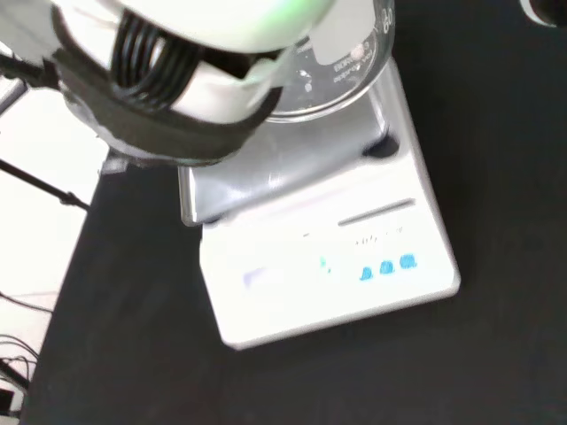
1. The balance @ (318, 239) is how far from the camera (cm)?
41.1 centimetres
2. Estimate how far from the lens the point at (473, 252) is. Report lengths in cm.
40.0 centimetres
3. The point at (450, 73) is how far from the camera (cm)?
48.4 centimetres
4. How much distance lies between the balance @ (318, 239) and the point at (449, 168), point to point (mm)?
125 millimetres
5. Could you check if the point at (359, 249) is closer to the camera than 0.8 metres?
Yep
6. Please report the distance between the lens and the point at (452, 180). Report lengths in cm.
43.5 centimetres
